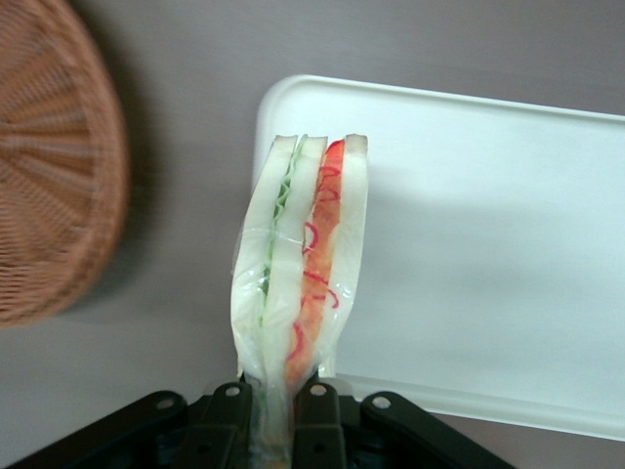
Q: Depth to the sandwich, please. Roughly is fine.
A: Somewhere near 15 cm.
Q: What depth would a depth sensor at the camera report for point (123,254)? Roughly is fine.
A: Its depth is about 33 cm.
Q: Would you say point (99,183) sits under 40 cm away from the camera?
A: yes
